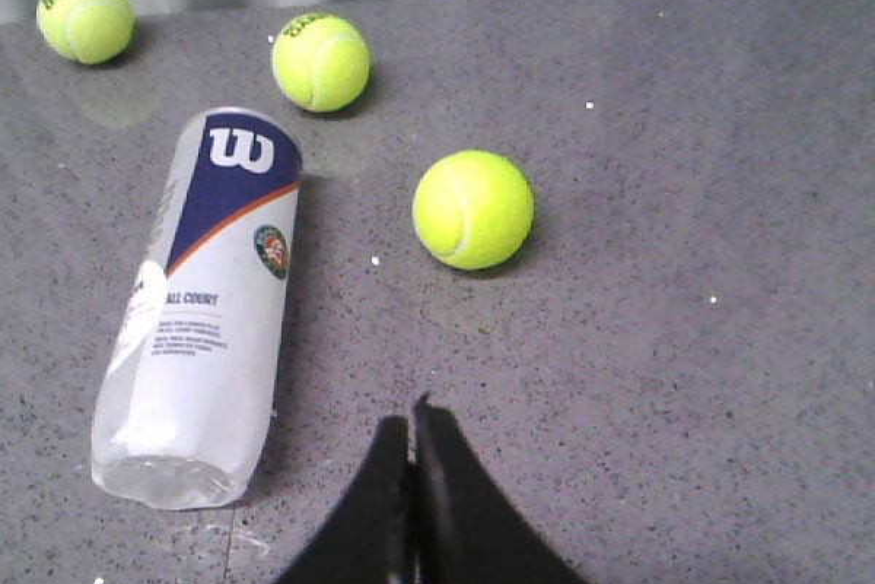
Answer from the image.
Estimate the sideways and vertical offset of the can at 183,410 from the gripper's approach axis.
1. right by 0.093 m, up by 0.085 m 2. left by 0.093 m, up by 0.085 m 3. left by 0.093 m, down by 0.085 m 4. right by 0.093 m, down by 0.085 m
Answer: 3
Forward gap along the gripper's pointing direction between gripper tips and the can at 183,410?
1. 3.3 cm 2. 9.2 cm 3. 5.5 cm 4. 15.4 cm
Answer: 4
